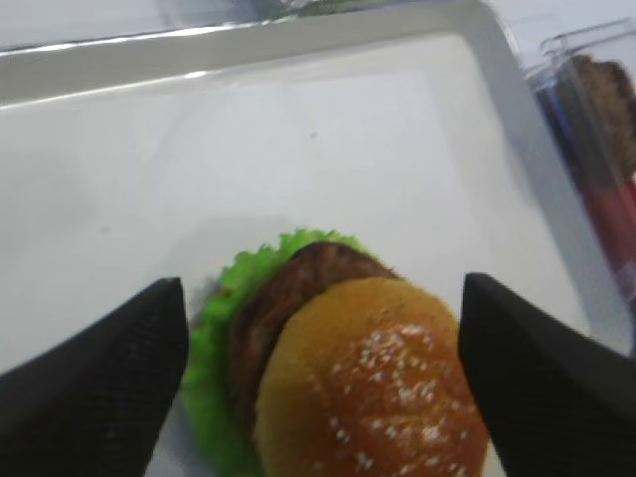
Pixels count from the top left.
Please say if the dark patty at 288,288 is on the left or right of the tool.
A. left
B. right
A
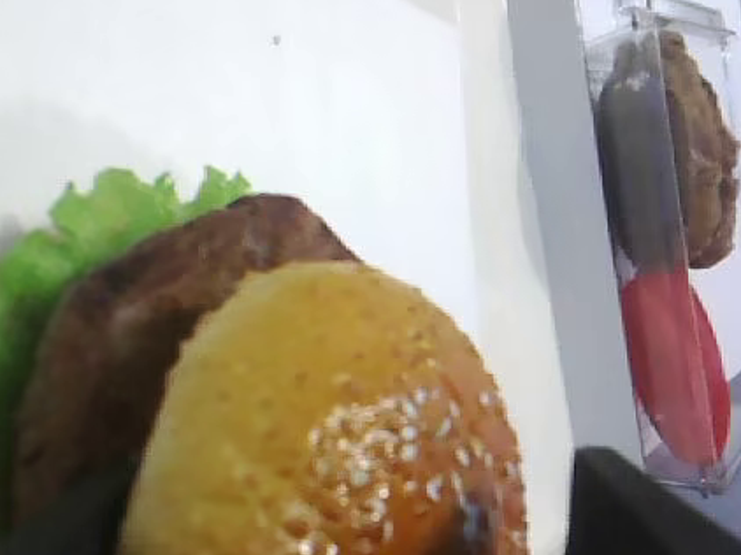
Please say if the patty is on the left or right of the tool.
A. right
B. left
B
